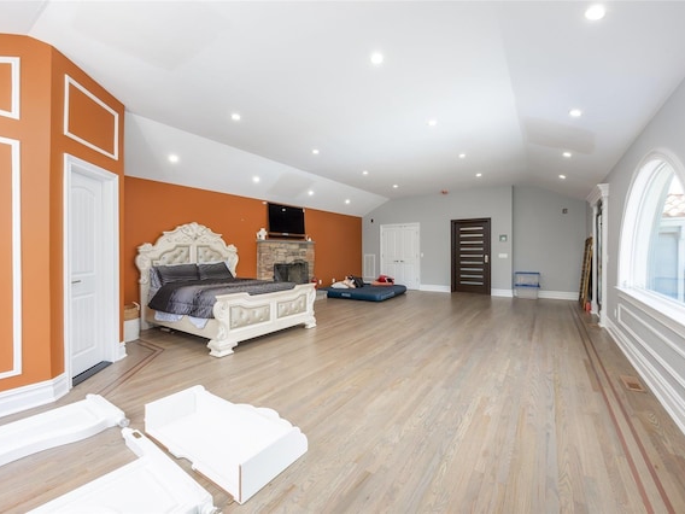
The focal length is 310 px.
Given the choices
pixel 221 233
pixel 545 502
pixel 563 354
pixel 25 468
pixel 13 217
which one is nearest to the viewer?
pixel 545 502

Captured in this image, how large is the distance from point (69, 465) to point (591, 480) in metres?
2.84

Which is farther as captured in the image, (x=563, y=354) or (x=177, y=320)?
(x=177, y=320)

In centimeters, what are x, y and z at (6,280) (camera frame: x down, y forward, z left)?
(17, 236, 246)

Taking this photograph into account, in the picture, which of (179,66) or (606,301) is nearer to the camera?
(179,66)

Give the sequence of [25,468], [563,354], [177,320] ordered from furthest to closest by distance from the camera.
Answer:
[177,320] > [563,354] > [25,468]

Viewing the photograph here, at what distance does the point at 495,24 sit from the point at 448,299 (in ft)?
19.7

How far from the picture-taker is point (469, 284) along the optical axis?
27.1 ft

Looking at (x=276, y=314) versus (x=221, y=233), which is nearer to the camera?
(x=276, y=314)

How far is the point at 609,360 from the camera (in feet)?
10.5

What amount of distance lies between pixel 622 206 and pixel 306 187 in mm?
5486

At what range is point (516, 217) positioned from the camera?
7698 millimetres

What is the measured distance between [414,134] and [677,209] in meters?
2.94

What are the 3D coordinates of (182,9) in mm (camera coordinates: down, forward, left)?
(-1643, 2077, 1053)

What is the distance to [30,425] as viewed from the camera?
2072 mm

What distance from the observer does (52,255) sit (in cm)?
255

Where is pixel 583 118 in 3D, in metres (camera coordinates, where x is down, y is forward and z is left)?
(-1.41, 3.00, -2.46)

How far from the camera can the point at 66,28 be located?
7.73 feet

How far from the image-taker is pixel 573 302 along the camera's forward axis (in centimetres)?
674

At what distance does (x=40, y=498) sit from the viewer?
1.56m

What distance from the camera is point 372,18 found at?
81.4 inches

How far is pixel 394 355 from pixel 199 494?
2.40m

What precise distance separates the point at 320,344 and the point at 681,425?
3240 mm
